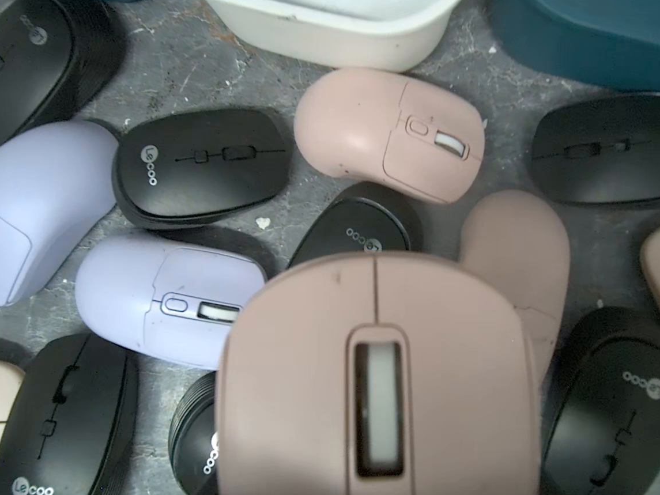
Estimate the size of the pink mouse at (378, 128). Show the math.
Real size ≈ 10.7 cm
Edge pixels: (297, 107), (482, 155)
Size in pixels = √((482 - 297)² + (155 - 107)²) = 191 px
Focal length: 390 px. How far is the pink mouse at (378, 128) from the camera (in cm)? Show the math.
Distance from the camera = focal length · real size / size in pixels = 390 · 10.7 / 191 = 21.8 cm
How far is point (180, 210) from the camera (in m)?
0.21
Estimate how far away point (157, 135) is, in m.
0.21
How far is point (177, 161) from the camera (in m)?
0.21
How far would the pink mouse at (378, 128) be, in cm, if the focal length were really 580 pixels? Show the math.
Distance from the camera = focal length · real size / size in pixels = 580 · 10.7 / 191 = 32.5 cm
